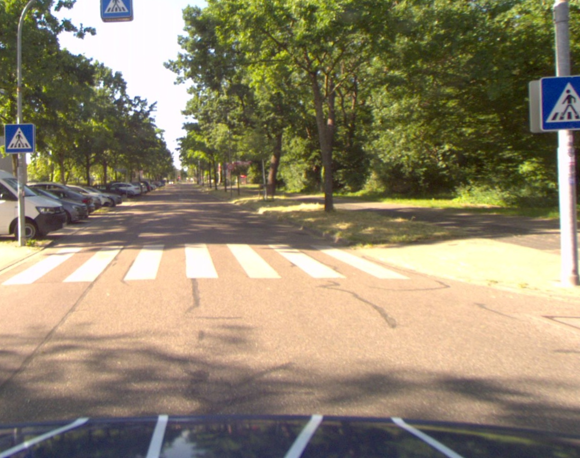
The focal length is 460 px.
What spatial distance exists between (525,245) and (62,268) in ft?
32.8

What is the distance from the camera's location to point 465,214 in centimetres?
1884

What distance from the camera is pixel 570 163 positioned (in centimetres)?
2082

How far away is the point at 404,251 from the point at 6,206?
10.1 meters

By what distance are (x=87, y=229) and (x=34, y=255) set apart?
18.6ft

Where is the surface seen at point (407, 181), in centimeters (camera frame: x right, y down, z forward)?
(653, -302, 3053)

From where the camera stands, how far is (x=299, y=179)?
46.7 metres

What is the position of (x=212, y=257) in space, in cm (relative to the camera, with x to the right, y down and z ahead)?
(-178, 63, 1001)

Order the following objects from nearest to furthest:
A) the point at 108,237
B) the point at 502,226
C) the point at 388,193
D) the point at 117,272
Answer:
1. the point at 117,272
2. the point at 108,237
3. the point at 502,226
4. the point at 388,193

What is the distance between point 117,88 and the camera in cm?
6054

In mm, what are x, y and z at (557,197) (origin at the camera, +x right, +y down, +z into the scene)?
(9366, -1297, 20299)

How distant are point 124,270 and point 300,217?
412 inches

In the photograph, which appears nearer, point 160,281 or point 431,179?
point 160,281

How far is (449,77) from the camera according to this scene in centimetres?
2002

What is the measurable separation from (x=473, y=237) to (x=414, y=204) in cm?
1114

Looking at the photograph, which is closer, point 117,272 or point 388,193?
point 117,272

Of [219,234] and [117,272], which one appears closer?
[117,272]

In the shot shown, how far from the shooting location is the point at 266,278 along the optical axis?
26.4 feet

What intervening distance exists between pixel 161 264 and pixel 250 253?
92.1 inches

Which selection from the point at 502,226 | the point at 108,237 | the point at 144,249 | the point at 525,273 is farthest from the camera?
the point at 502,226

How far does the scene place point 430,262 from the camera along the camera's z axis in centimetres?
1024

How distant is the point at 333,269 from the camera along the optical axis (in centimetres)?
925

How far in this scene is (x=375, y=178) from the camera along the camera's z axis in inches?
1280
